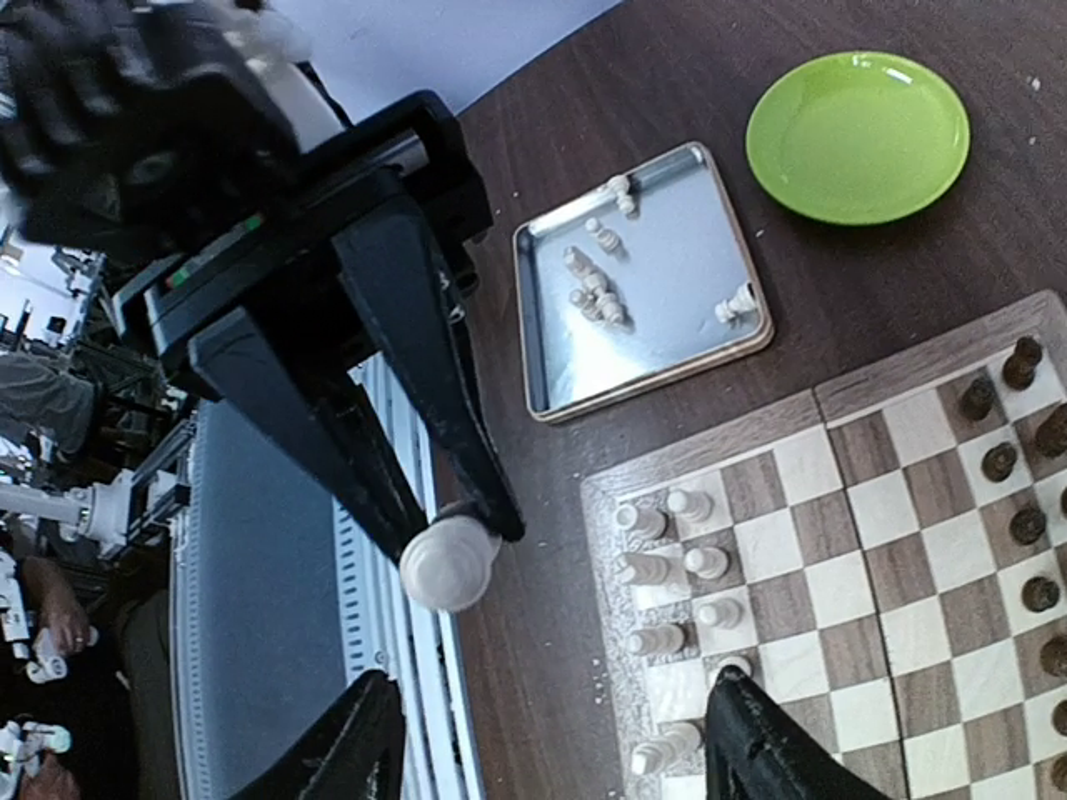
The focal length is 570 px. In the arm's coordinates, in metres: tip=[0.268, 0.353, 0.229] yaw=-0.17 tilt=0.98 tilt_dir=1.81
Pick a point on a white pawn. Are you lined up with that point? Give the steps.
White pawn: at (679, 740)
Going straight down, the gripper lands at: (757, 655)
Gap right in the picture ~ -0.036 m
Gap up in the picture ~ -0.038 m
Picture right, in the arm's axes = (cos(yaw), sin(yaw)) = (cos(-0.17), sin(-0.17)) = (0.986, -0.169)
Picture up, in the arm's axes = (-sin(yaw), cos(yaw)) = (0.169, 0.986)
Move = gap right * picture right + gap up * picture up = -0.036 * (0.986, -0.169) + (-0.038) * (0.169, 0.986) = (-0.042, -0.031) m
New position = tip + move = (0.268, 0.353) + (-0.042, -0.031) = (0.226, 0.322) m
Distance to move = sqrt((-0.042)**2 + (-0.031)**2) = 0.052 m
Lined up (within 0.02 m)? 0.052 >= 0.02, so no
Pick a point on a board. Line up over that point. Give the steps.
Board: at (876, 575)
Going straight down, the gripper lands at: (757, 655)
Gap right in the picture ~ 0.061 m
Gap up in the picture ~ 0.029 m
Picture right, in the arm's axes = (cos(yaw), sin(yaw)) = (cos(-0.17), sin(-0.17)) = (0.986, -0.169)
Picture up, in the arm's axes = (-sin(yaw), cos(yaw)) = (0.169, 0.986)
Move = gap right * picture right + gap up * picture up = 0.061 * (0.986, -0.169) + 0.029 * (0.169, 0.986) = (0.065, 0.018) m
New position = tip + move = (0.268, 0.353) + (0.065, 0.018) = (0.333, 0.371) m
Distance to move = sqrt(0.065**2 + 0.018**2) = 0.067 m
Lined up to begin with (within 0.02 m)? 0.067 >= 0.02, so no
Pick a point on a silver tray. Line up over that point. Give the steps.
Silver tray: at (687, 259)
Going straight down, the gripper lands at: (757, 655)
Gap right in the picture ~ -0.012 m
Gap up in the picture ~ 0.245 m
Picture right, in the arm's axes = (cos(yaw), sin(yaw)) = (cos(-0.17), sin(-0.17)) = (0.986, -0.169)
Picture up, in the arm's axes = (-sin(yaw), cos(yaw)) = (0.169, 0.986)
Move = gap right * picture right + gap up * picture up = -0.012 * (0.986, -0.169) + 0.245 * (0.169, 0.986) = (0.030, 0.244) m
New position = tip + move = (0.268, 0.353) + (0.030, 0.244) = (0.298, 0.597) m
Distance to move = sqrt(0.030**2 + 0.244**2) = 0.246 m
Lined up to begin with (within 0.02 m)? 0.246 >= 0.02, so no
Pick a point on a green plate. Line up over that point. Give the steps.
Green plate: at (857, 140)
Going straight down, the gripper lands at: (757, 655)
Gap right in the picture ~ 0.125 m
Gap up in the picture ~ 0.287 m
Picture right, in the arm's axes = (cos(yaw), sin(yaw)) = (cos(-0.17), sin(-0.17)) = (0.986, -0.169)
Picture up, in the arm's axes = (-sin(yaw), cos(yaw)) = (0.169, 0.986)
Move = gap right * picture right + gap up * picture up = 0.125 * (0.986, -0.169) + 0.287 * (0.169, 0.986) = (0.172, 0.262) m
New position = tip + move = (0.268, 0.353) + (0.172, 0.262) = (0.440, 0.615) m
Distance to move = sqrt(0.172**2 + 0.262**2) = 0.313 m
Lined up to begin with (within 0.02 m)? 0.313 >= 0.02, so no
